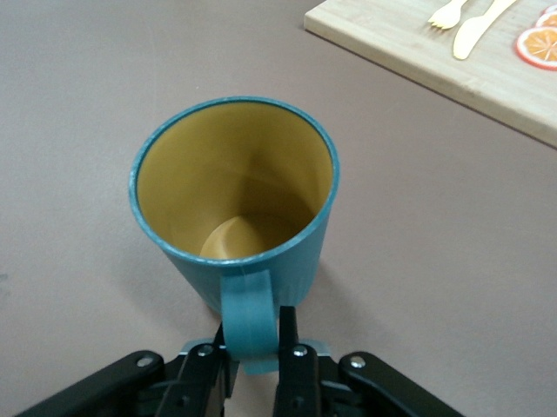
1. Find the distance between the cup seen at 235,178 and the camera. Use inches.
The camera is separated from the cup seen at 235,178 by 7 inches.
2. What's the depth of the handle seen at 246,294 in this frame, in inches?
The range from the camera to the handle seen at 246,294 is 5 inches.
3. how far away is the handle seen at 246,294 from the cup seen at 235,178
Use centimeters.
The distance from the cup seen at 235,178 to the handle seen at 246,294 is 9 centimeters.
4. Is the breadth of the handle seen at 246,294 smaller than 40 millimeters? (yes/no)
Yes
